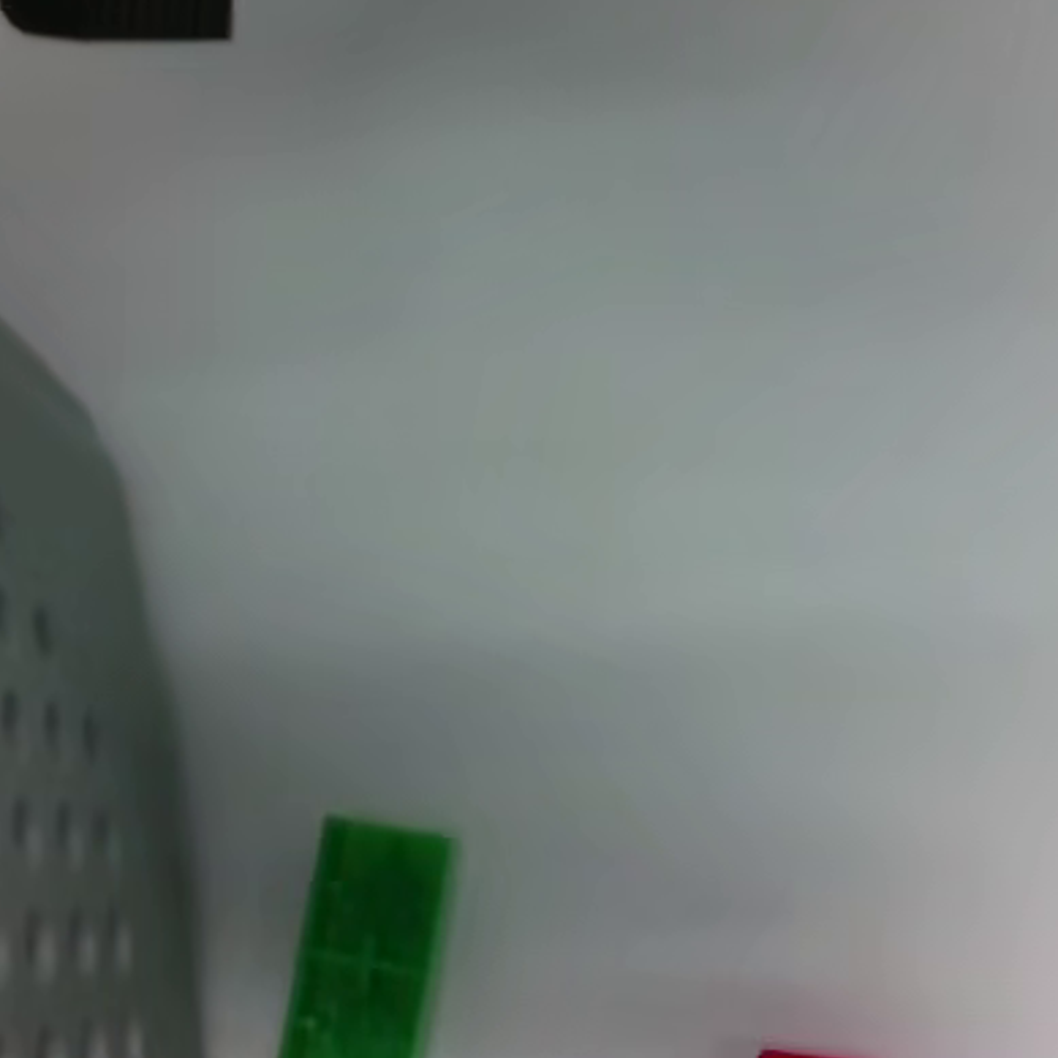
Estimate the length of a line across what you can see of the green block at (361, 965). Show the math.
True size ≈ 1.6 cm
Edges: (298, 953), (434, 979)
Apparent size = √((434 - 298)² + (979 - 953)²) = 138 px
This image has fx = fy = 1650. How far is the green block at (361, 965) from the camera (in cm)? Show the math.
Depth = focal length × true size / apparent size = 1650 × 1.6 / 138 = 19.1 cm
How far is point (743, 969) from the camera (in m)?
0.20
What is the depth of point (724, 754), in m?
0.20
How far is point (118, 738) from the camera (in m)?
0.18
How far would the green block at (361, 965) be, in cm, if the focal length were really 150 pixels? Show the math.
Depth = focal length × true size / apparent size = 150 × 1.6 / 138 = 1.7 cm
